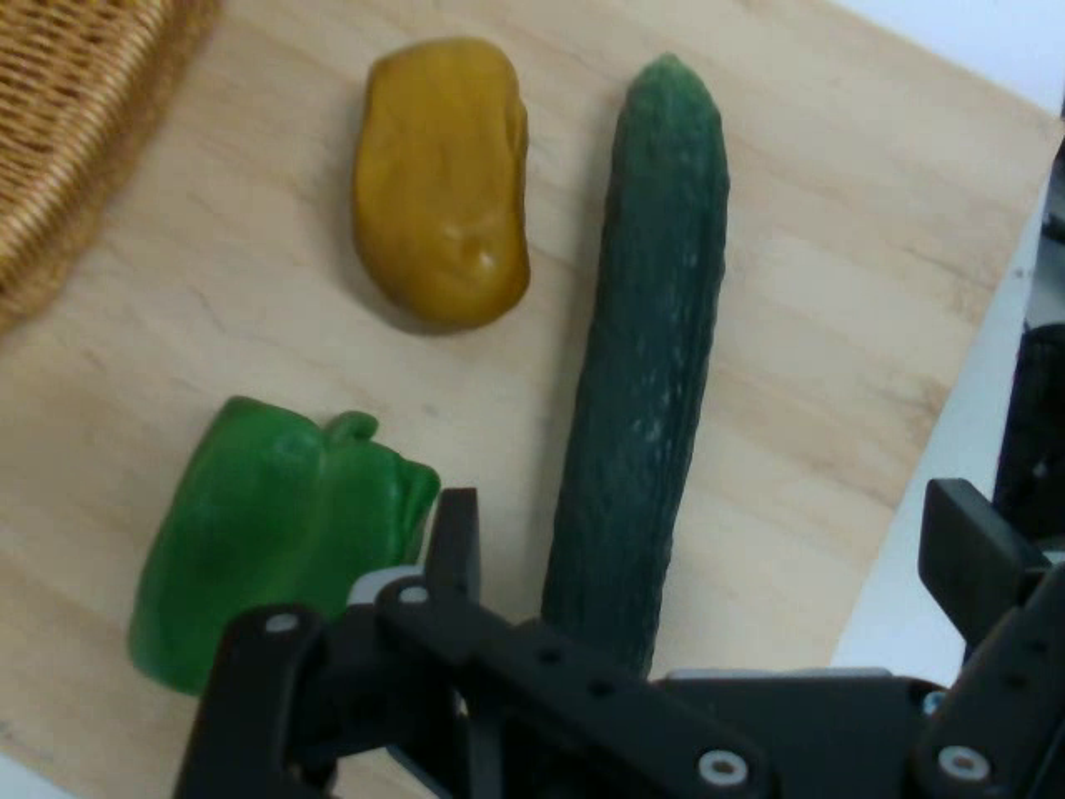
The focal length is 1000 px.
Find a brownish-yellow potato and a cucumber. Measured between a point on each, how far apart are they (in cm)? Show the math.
Brownish-yellow potato: pixel (441, 185), depth ~ 29.1 cm
Cucumber: pixel (641, 383), depth ~ 29.1 cm
Difference across the image ~ 8.1 cm
Depth difference = 29.1 - 29.1 = 0.0 cm
Distance = sqrt(difference across the image**2 + depth difference**2) = sqrt(8.1**2 + 0.0**2) = 8.1 cm
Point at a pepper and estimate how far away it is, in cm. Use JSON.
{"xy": [268, 533], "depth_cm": 24.7}
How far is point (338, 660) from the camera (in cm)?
12.9
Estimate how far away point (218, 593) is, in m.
0.245
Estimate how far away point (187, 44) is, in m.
0.306
